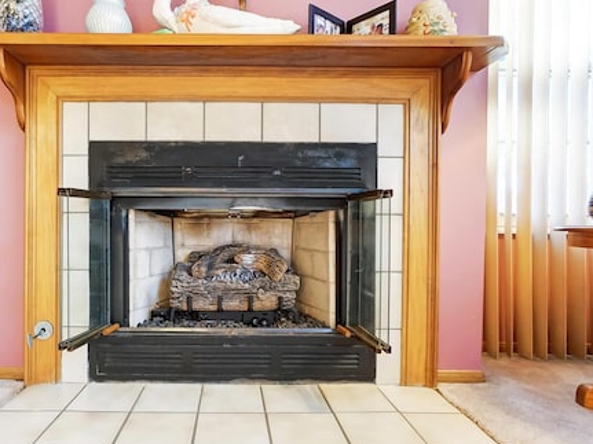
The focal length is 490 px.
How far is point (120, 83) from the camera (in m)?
1.747
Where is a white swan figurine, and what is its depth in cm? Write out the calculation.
Location: (208, 13)
Edges: (156, 0), (297, 30)
Apparent span = sqrt((297 - 156)^2 + (30 - 0)^2) = 144 px
Physical span ≈ 47.9 cm
Distance = focal length * physical span / apparent span = 490 * 47.9 / 144 = 163.0 cm
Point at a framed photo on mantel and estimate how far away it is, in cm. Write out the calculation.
Location: (355, 25)
Edges: (308, 24), (395, 21)
Apparent span = sqrt((395 - 308)^2 + (24 - 21)^2) = 87 px
Physical span ≈ 30.4 cm
Distance = focal length * physical span / apparent span = 490 * 30.4 / 87 = 171.2 cm
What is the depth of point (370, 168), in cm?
175.7
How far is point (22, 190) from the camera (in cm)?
179.3
